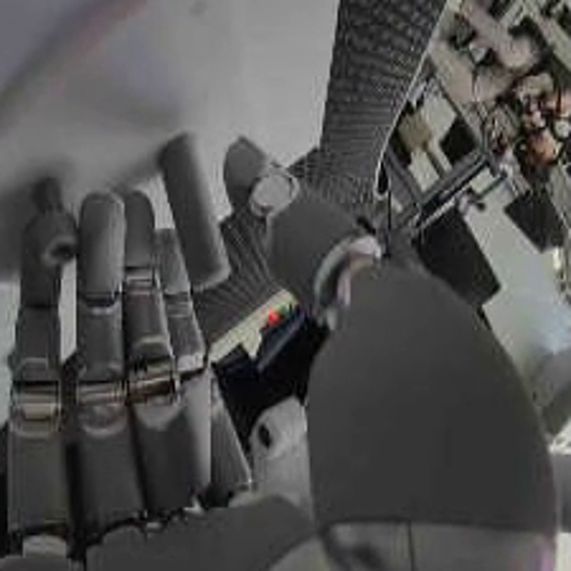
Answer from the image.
Q: Which of these is closer to the viewer: the spot at 265,105 or the spot at 384,44?
A: the spot at 265,105
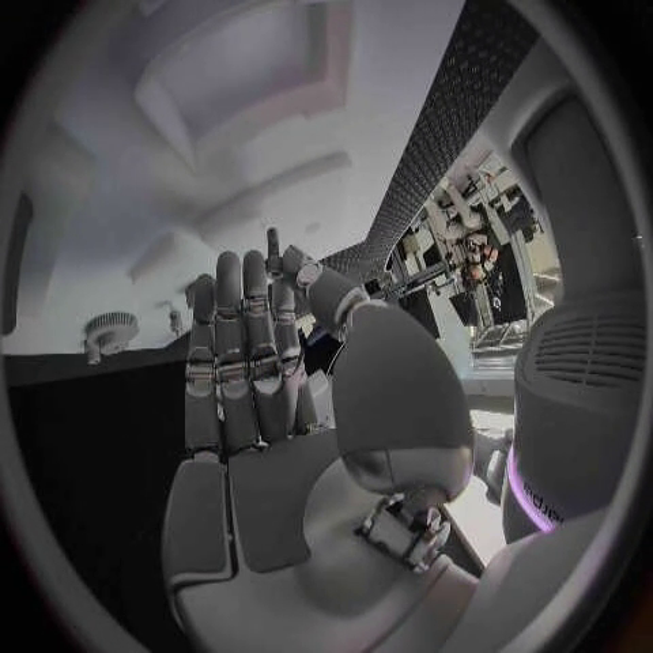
Q: Which of these is closer to the viewer: the spot at 196,180 or the spot at 359,208?
A: the spot at 196,180
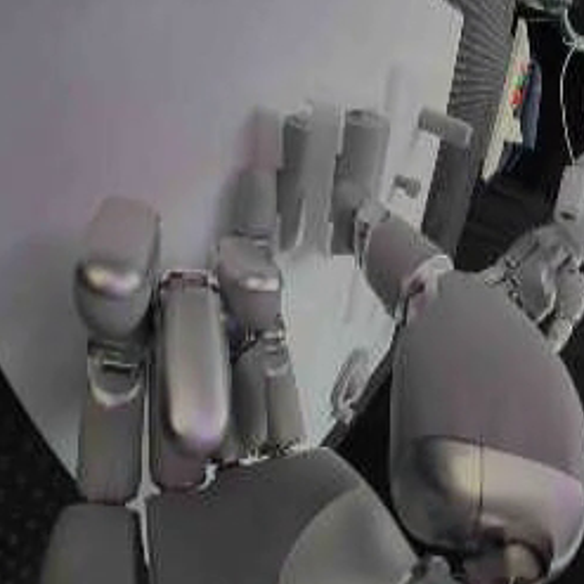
Q: Which of these is closer to the viewer: the spot at 362,303 or the spot at 511,199?
A: the spot at 362,303
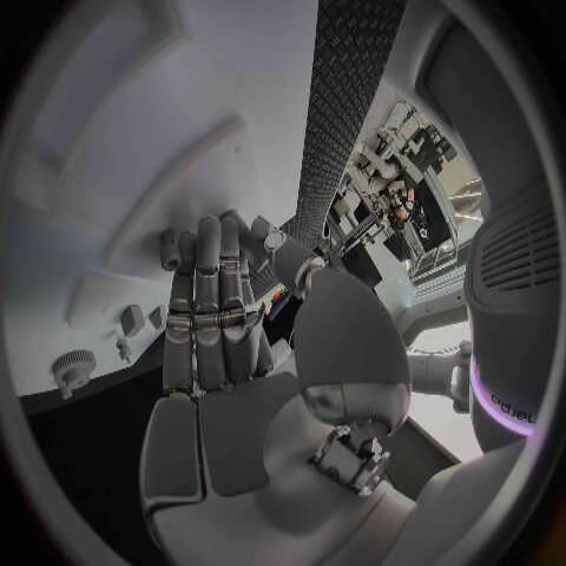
Q: Which of these is closer to the viewer: the spot at 317,217 or the spot at 278,181?
A: the spot at 278,181
